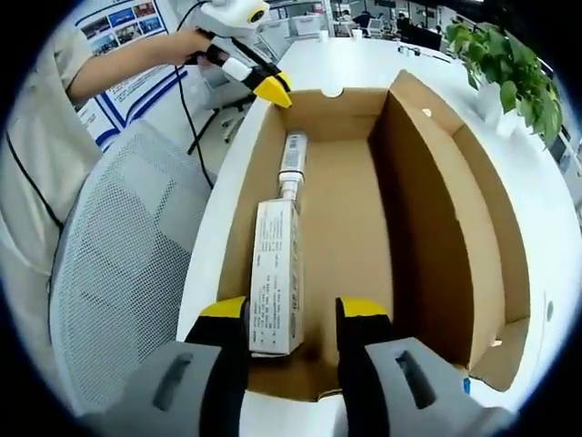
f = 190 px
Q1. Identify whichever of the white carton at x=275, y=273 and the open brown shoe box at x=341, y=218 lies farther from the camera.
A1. Looking at the white carton at x=275, y=273 and the open brown shoe box at x=341, y=218, the one further back is the open brown shoe box.

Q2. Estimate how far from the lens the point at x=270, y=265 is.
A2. The point at x=270, y=265 has a depth from the camera of 0.129m.

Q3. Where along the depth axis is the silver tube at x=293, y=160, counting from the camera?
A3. The depth of the silver tube at x=293, y=160 is 0.223m.

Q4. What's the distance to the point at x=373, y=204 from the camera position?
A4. From where the picture was taken, the point at x=373, y=204 is about 0.204m away.

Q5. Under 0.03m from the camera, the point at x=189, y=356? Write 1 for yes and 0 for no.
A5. 0

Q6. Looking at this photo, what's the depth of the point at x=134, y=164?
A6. In this image, the depth of the point at x=134, y=164 is roughly 0.179m.

